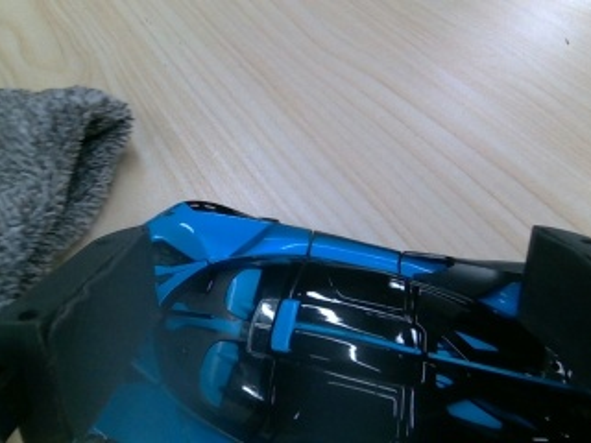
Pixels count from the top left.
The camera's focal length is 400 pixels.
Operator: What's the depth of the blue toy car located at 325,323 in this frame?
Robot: Its depth is about 8.3 cm.
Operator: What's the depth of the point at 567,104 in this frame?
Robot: Its depth is about 17.1 cm.
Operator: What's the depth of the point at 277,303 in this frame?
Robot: Its depth is about 8.8 cm.
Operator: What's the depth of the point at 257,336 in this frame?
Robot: Its depth is about 8.4 cm.
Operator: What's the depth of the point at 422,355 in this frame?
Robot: Its depth is about 7.9 cm.
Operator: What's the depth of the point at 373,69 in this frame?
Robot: Its depth is about 18.5 cm.
